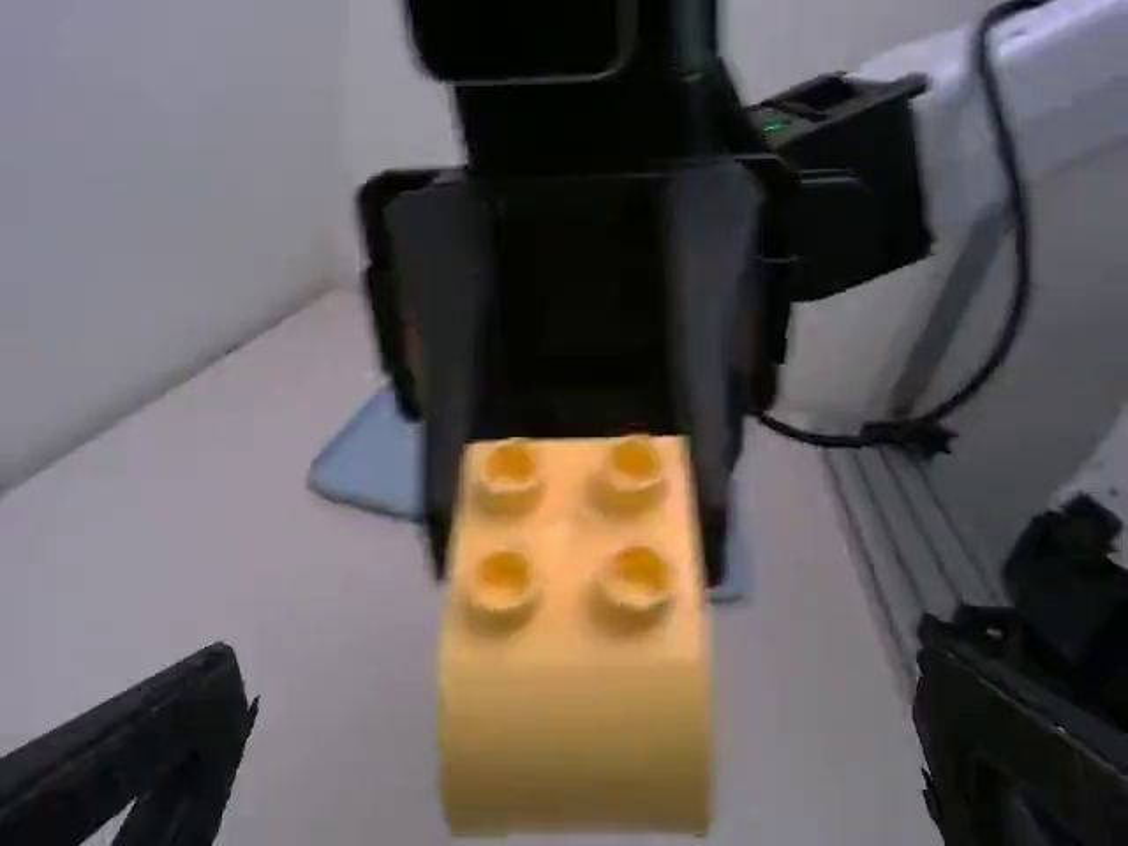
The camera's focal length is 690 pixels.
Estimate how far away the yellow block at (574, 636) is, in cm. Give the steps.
Physical size ~ 3.1 cm
Endpoints: (442, 637), (708, 635)
Apparent size = sqrt((708 - 442)**2 + (637 - 635)**2) = 266 px
Distance from the camera = focal length * physical size / apparent size = 690 * 3.1 / 266 = 8.0 cm
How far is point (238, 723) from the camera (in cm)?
9.3
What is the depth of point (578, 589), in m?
0.08
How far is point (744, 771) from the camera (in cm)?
43.0
